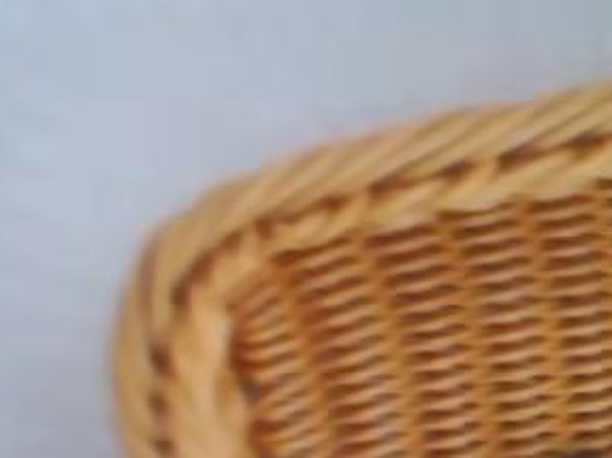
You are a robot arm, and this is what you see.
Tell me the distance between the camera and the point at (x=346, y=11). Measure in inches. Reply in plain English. The camera is 10.8 inches from the point at (x=346, y=11).
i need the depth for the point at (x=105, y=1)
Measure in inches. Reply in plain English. Looks like 10.2 inches.
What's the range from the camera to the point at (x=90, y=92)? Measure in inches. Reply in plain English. The point at (x=90, y=92) sits about 10.2 inches away.
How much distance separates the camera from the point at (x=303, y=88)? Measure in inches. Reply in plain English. The point at (x=303, y=88) sits about 10.8 inches away.
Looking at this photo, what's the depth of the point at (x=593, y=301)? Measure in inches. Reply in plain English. Depth: 11.3 inches.
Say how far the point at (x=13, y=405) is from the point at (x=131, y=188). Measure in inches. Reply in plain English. Roughly 2.4 inches.
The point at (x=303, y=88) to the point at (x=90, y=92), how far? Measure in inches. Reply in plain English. My estimate is 2.0 inches.
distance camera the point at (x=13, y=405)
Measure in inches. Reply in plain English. Estimated at 10.4 inches.
